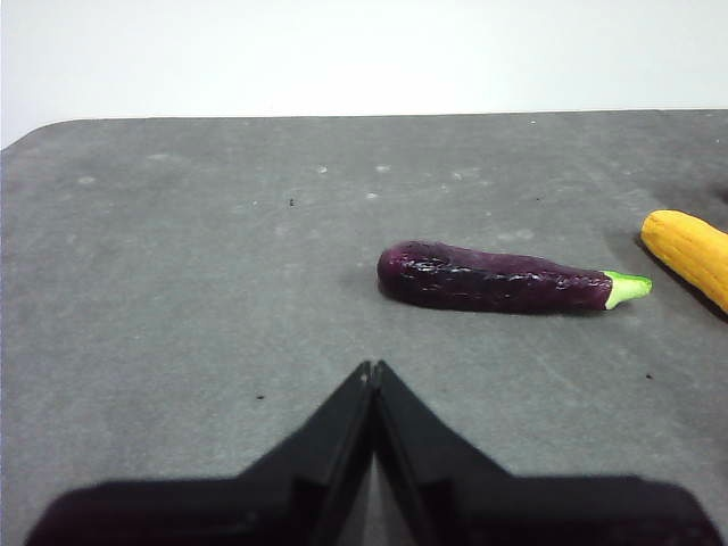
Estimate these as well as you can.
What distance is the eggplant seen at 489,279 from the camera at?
Approx. 33.4 cm.

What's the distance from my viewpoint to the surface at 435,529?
Approx. 6.5 cm.

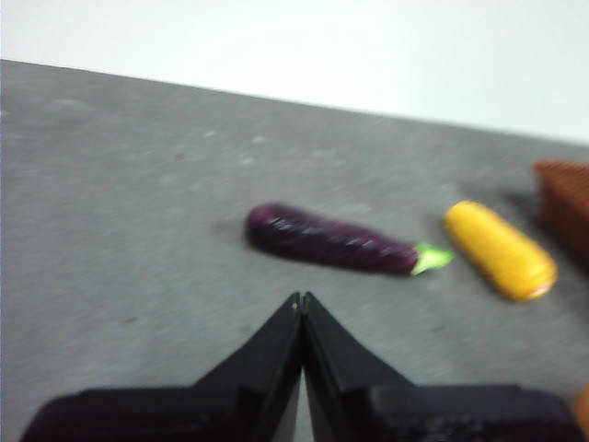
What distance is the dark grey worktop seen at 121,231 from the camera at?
Approx. 34.0 cm.

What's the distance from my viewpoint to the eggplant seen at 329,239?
Approx. 34.3 cm.

